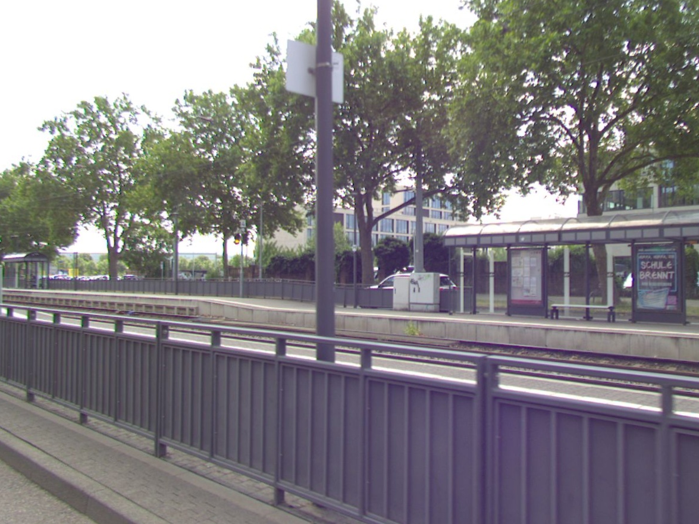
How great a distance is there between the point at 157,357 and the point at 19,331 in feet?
11.3

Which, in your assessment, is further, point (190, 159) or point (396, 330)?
point (190, 159)

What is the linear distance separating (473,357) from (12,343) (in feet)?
27.5

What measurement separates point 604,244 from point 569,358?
4332 mm

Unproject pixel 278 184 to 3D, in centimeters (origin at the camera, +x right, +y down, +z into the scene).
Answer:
(-454, -495, 3943)

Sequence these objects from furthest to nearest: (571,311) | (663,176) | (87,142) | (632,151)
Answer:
(87,142), (663,176), (632,151), (571,311)

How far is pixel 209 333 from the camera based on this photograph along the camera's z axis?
19.8m

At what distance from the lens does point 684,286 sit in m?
15.2

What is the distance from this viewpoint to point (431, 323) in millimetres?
17908

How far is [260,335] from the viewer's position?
1787cm

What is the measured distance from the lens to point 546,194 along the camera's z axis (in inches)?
1330

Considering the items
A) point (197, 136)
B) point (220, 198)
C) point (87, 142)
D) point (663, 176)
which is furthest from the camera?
point (87, 142)

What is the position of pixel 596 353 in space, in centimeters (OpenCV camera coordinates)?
(549, 196, 1271)

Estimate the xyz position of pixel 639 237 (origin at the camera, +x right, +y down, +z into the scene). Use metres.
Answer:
(7.39, -0.60, 14.46)

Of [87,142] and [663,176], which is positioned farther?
[87,142]

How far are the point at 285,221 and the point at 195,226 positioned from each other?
7635 millimetres

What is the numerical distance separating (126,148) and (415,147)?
37215 mm

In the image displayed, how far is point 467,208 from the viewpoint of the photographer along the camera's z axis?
4097cm

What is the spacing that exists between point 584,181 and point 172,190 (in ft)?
92.9

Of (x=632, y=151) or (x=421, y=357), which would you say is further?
(x=632, y=151)

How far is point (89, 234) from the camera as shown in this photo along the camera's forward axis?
2755 inches

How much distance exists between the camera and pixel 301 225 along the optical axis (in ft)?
165

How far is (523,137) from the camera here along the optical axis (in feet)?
73.8
